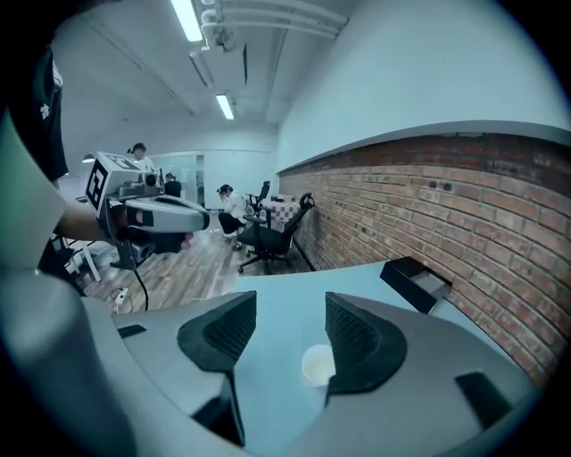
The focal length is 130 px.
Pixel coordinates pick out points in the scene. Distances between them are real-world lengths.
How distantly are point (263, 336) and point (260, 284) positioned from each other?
0.20 metres

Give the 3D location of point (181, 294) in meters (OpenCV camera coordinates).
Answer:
(-1.098, 0.709, 1.092)

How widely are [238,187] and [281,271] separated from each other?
11.940 feet

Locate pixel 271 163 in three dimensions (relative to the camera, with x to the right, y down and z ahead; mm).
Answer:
(-545, -2166, 4361)

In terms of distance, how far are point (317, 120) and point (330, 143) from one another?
0.50m

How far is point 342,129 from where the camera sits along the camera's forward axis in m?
0.85

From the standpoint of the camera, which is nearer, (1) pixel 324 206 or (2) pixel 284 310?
(2) pixel 284 310

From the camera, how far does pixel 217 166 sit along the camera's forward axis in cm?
395.3

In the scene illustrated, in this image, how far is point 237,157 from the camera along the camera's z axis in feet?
13.19

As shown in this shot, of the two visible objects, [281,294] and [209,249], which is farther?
[209,249]

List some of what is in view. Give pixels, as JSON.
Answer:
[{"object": "cup", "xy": [316, 363]}]

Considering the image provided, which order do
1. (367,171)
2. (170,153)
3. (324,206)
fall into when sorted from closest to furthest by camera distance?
(367,171) < (324,206) < (170,153)

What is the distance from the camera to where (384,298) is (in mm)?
393

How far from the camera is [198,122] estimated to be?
3223 millimetres

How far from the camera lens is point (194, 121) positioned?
3.17 m

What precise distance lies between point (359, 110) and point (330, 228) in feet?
3.39

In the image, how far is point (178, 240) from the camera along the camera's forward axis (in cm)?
15.1

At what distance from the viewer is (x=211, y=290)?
124.6 cm
